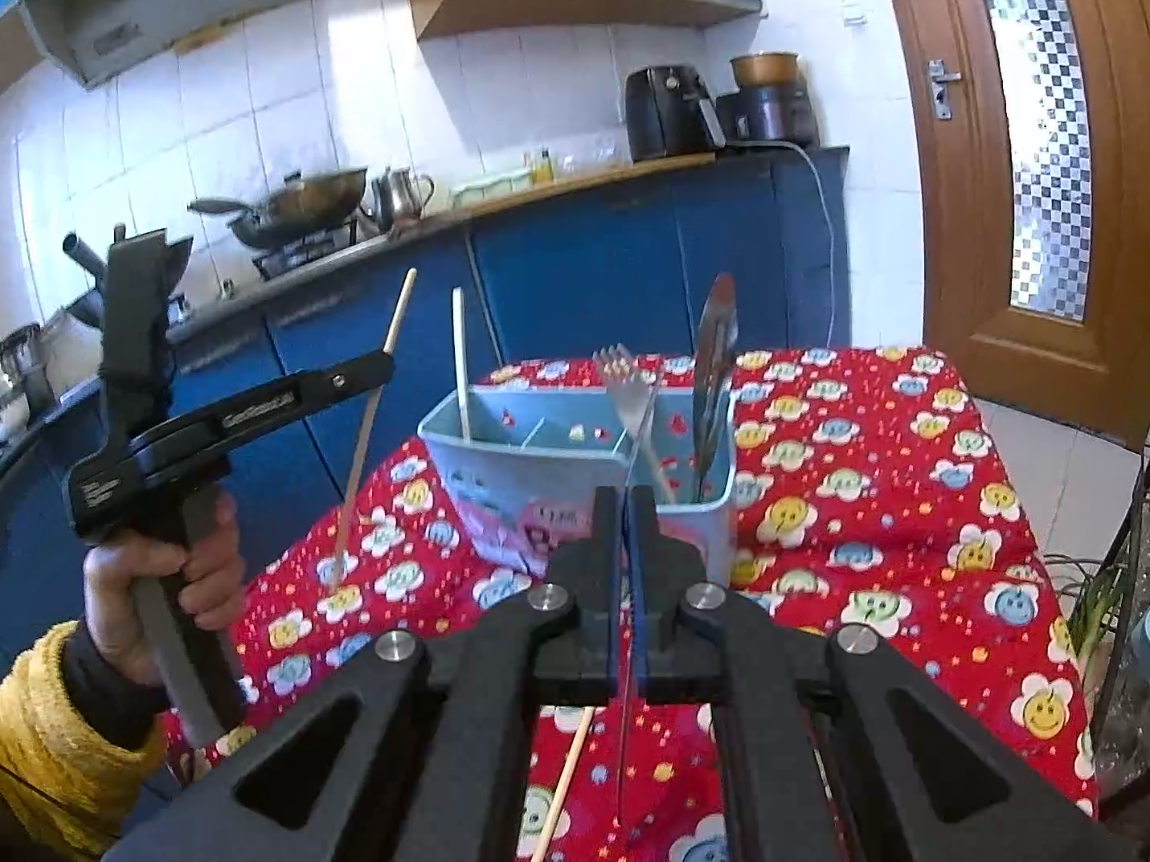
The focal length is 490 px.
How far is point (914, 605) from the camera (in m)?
0.216
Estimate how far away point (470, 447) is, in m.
0.271
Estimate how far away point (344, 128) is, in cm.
101.0
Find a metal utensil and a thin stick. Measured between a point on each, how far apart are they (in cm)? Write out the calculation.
Metal utensil: at (718, 330), depth ≈ 26.1 cm
Thin stick: at (566, 780), depth ≈ 17.2 cm
Difference in the image plane ≈ 22.7 cm
Depth difference = 26.1 − 17.2 = 8.9 cm
Total distance = √(difference in the image plane² + depth difference²) = √(22.7² + 8.9²) = 24.4 cm
